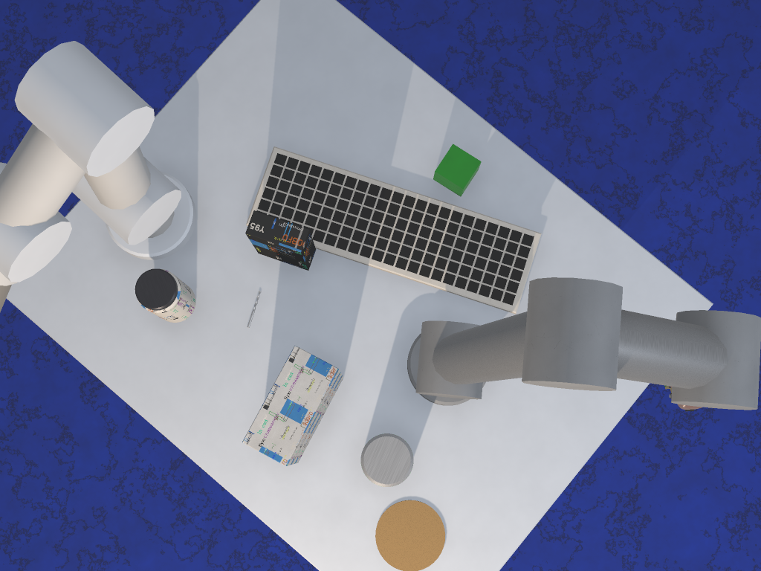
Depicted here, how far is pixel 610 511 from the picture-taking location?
2.425 m

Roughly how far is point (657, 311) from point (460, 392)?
365 mm

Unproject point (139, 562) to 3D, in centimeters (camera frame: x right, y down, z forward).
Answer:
(-54.3, 62.3, 240.8)

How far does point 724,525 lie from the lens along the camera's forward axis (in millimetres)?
2421

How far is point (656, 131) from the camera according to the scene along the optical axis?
100.47 inches

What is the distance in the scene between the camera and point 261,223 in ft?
4.872

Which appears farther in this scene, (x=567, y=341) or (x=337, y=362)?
(x=337, y=362)

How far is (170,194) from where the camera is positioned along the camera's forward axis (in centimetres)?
145.3

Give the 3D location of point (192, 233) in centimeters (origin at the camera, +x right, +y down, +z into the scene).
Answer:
(-29.0, -7.9, 164.4)

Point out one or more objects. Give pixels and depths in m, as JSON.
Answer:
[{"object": "coaster", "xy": [410, 535], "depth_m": 1.580}, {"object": "keyboard", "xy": [400, 230], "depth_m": 1.636}]

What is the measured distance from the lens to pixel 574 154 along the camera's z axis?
254.4 centimetres

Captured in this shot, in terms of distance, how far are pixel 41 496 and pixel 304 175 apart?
1.209 m

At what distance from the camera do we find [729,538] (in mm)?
2417

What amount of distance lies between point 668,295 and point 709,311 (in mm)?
467

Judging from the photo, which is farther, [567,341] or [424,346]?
[424,346]

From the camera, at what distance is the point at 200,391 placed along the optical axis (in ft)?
5.296

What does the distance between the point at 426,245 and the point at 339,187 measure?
16.1 centimetres

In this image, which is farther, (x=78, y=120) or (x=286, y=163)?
(x=286, y=163)
